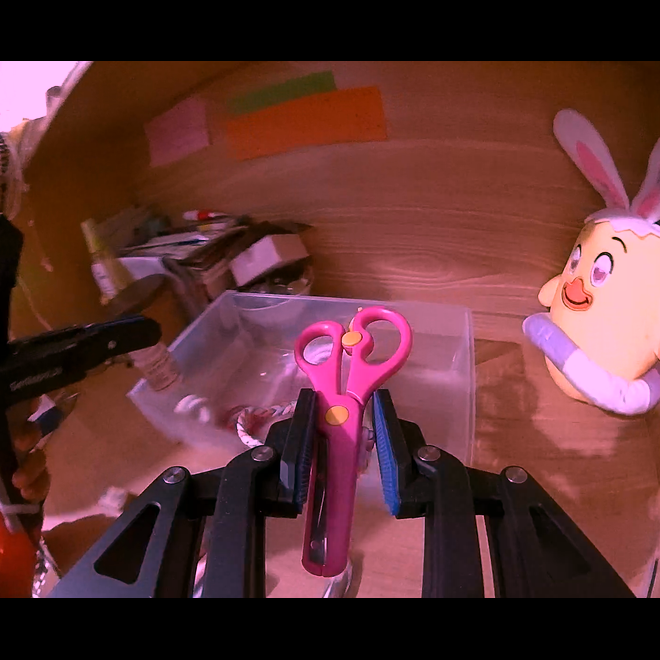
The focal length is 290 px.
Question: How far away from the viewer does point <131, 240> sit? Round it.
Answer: Approximately 38 centimetres

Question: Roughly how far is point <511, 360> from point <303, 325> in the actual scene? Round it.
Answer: Approximately 23 centimetres

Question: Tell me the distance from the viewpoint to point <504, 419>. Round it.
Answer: Approximately 21 centimetres

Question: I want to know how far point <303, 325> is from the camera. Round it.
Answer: Approximately 30 centimetres

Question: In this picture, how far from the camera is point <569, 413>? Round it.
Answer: Approximately 20 centimetres

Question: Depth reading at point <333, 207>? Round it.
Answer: Approximately 33 centimetres

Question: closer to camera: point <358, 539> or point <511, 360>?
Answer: Point <358, 539>

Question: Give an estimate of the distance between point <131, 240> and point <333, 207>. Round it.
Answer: Approximately 34 centimetres

